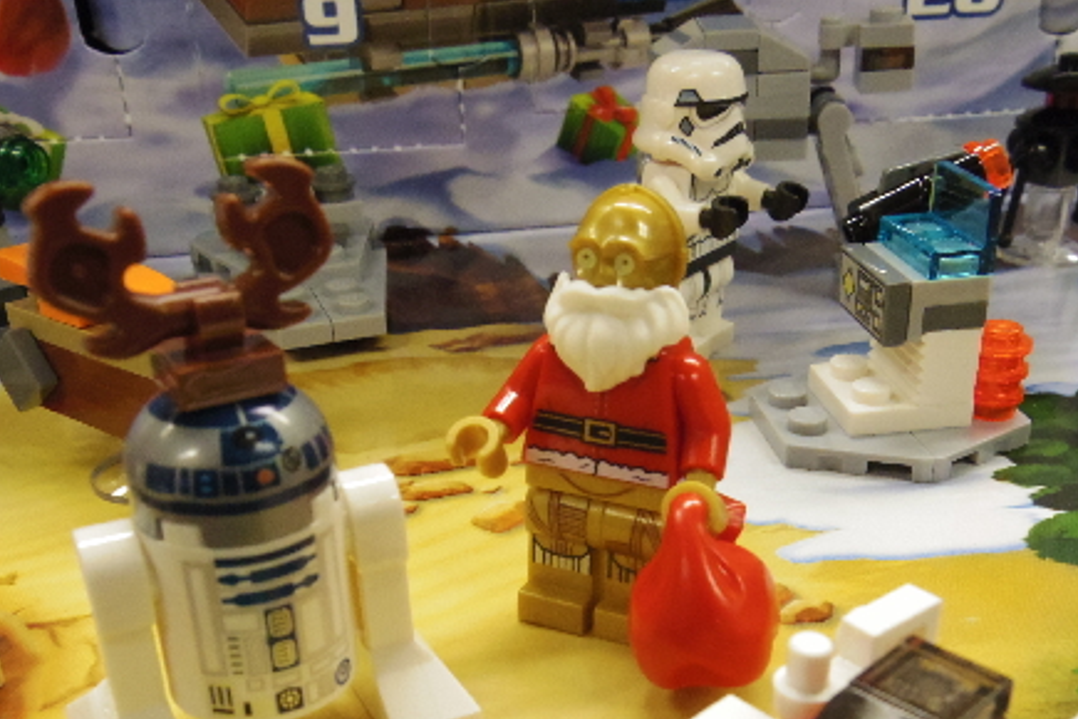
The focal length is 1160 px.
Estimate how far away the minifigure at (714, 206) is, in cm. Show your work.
Edge pixels: (645, 79), (731, 336)
Real span ≈ 3.9 cm
Span in pixels = √((731 − 645)² + (336 − 79)²) = 271 px
Distance = focal length × real span / span in pixels = 1160 × 3.9 / 271 = 16.7 cm
